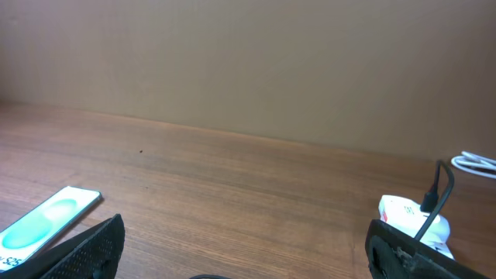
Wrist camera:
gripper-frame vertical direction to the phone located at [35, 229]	Down
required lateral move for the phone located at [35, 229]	Left
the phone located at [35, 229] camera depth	32.5 cm
